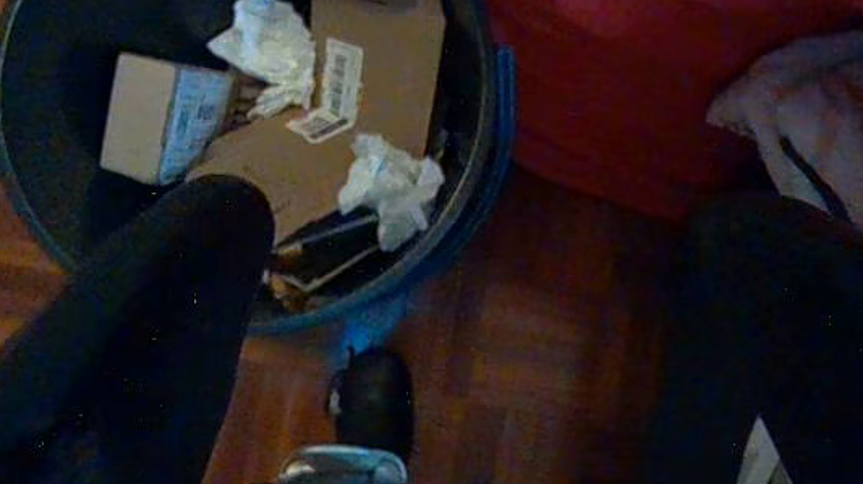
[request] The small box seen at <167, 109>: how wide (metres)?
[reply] Roughly 0.080 metres.
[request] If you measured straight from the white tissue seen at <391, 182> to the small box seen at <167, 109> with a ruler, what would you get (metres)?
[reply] Around 0.171 metres.
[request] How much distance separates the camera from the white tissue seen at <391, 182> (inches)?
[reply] Approximately 16.7 inches.
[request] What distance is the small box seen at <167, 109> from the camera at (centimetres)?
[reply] 45.4 centimetres from the camera.
